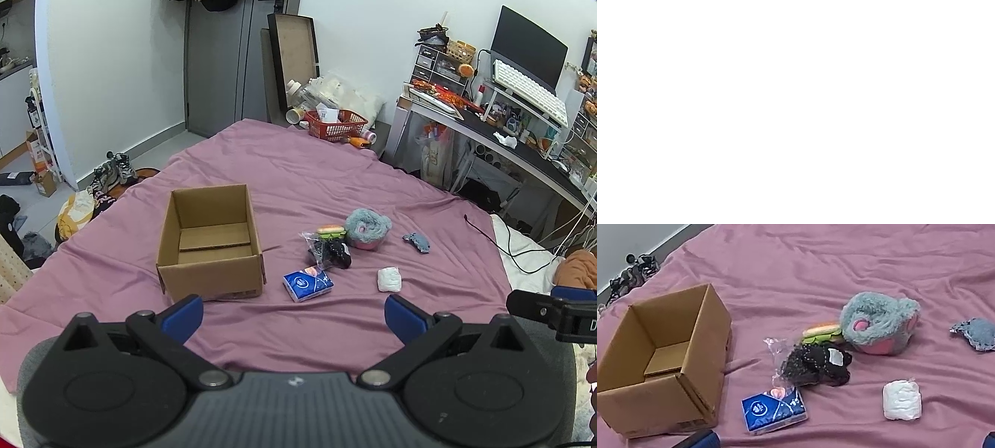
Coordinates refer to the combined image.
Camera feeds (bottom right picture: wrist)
[request] how wide the white wad near (903, 400) is, in inches?
[reply] 1.8 inches
[request] Checking: how far is the small grey-blue plush near (978, 333) from the white wad near (903, 400), in inches?
[reply] 5.4 inches
